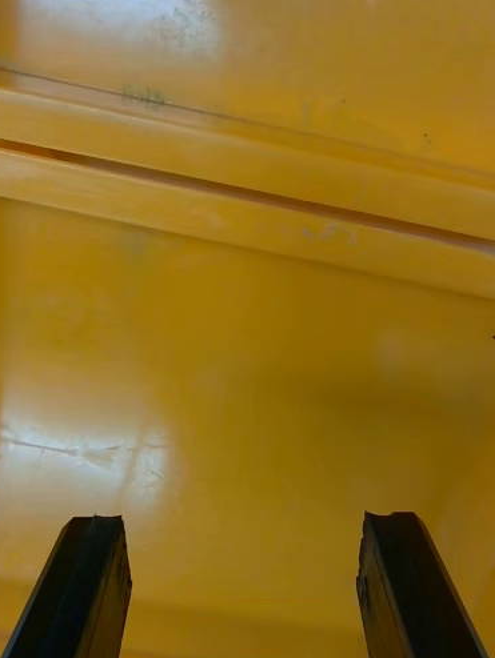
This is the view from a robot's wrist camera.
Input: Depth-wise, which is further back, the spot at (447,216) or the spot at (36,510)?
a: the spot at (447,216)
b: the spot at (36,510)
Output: b
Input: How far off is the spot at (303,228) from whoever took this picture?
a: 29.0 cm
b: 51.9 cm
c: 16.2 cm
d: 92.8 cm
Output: c
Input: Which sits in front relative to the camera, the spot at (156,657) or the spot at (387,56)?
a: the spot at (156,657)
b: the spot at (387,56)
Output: b
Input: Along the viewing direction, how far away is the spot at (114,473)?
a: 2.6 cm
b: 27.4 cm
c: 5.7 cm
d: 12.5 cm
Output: b
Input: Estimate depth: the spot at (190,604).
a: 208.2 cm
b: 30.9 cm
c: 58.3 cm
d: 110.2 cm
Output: b
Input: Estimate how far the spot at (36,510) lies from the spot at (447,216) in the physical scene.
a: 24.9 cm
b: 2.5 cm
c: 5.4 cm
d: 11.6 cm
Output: a
